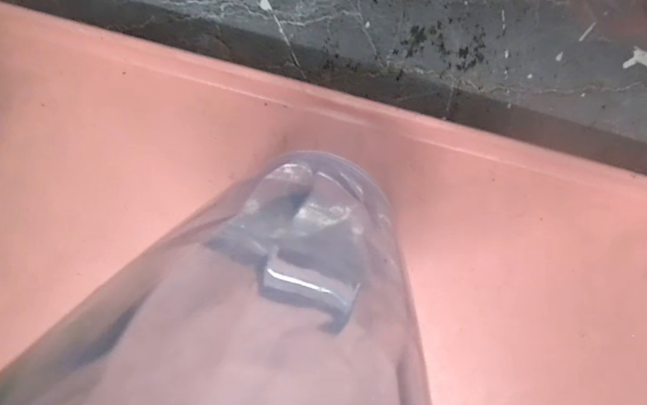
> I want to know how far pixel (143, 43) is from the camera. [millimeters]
about 199 millimeters
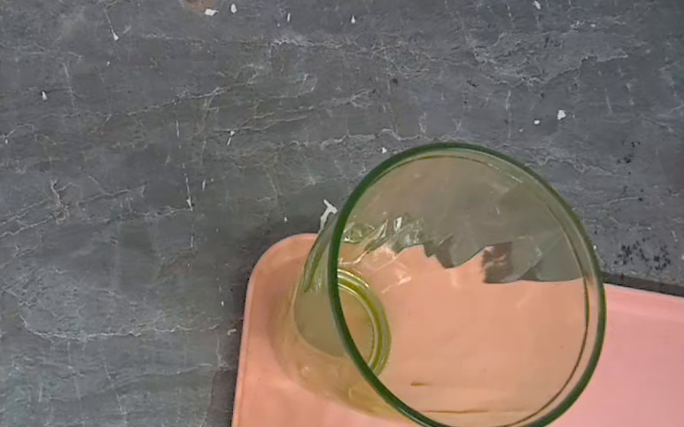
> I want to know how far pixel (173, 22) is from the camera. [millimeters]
about 342 millimeters
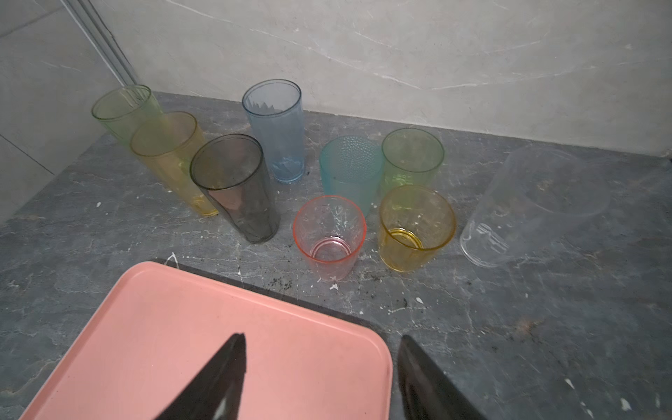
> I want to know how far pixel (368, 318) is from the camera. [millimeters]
about 298 millimeters
